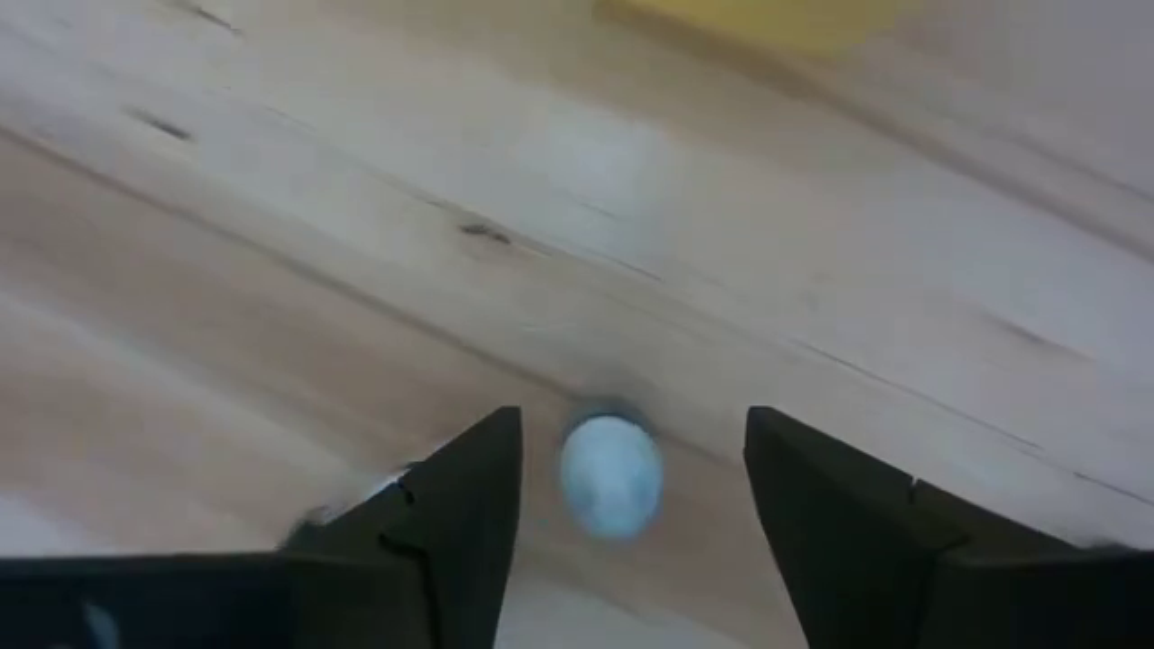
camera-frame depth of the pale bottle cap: 0.109 meters
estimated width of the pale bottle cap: 0.020 meters
